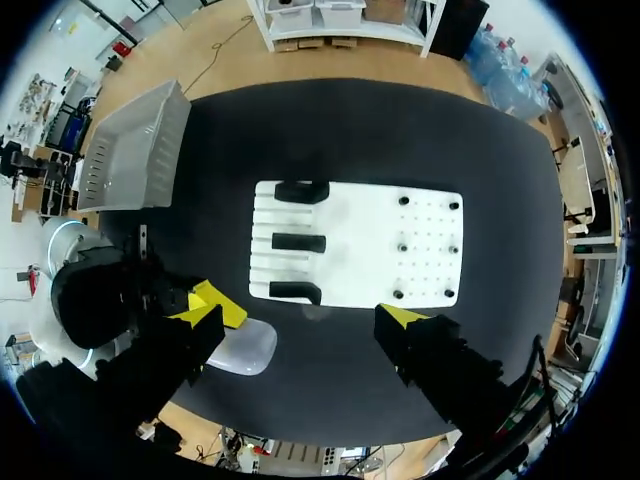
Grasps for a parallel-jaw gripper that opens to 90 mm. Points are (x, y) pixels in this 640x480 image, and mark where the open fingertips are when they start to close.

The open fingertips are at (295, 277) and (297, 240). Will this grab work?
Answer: No

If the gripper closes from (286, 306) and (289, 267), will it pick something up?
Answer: Yes

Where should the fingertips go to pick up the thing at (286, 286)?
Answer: [[296, 303], [298, 272]]

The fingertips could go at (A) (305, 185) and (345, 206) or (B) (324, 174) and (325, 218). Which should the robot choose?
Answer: B

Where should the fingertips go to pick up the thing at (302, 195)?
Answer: [[300, 213], [305, 177]]

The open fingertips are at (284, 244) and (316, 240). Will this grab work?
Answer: No

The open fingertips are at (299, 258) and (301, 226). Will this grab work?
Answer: Yes

